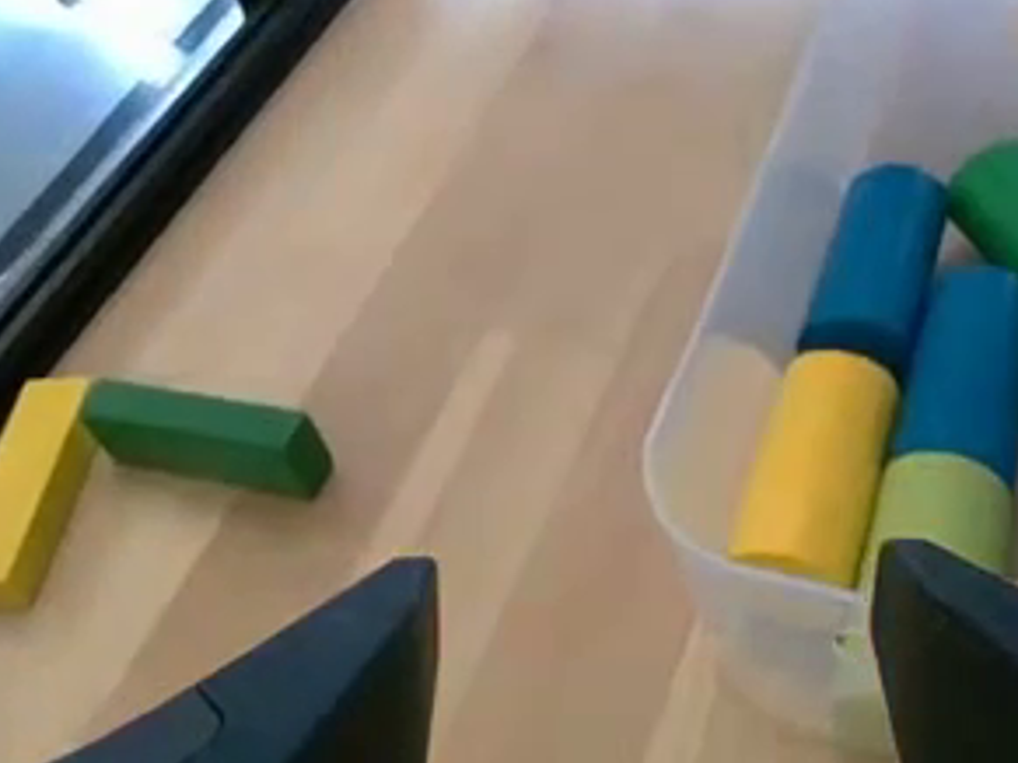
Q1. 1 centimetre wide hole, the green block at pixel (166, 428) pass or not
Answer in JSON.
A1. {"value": false}

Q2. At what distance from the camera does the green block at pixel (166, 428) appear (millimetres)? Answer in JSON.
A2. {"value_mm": 333}

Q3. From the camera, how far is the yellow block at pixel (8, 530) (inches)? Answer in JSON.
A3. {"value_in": 13.0}

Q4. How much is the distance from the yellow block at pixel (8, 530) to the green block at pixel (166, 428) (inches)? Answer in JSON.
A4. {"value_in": 2.1}

